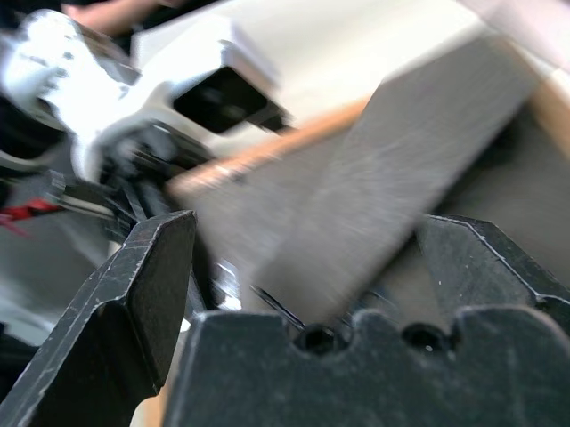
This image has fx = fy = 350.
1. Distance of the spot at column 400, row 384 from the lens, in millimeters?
I'd estimate 44 millimeters.
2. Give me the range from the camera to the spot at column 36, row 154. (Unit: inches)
Maybe 9.9 inches.
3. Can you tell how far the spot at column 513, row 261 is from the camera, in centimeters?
The camera is 6.8 centimeters from the spot at column 513, row 261.
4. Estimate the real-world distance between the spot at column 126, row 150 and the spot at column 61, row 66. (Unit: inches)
Approximately 3.3 inches.
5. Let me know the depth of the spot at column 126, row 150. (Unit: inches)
I'd say 6.2 inches.
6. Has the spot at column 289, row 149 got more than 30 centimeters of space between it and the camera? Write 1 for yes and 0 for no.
0
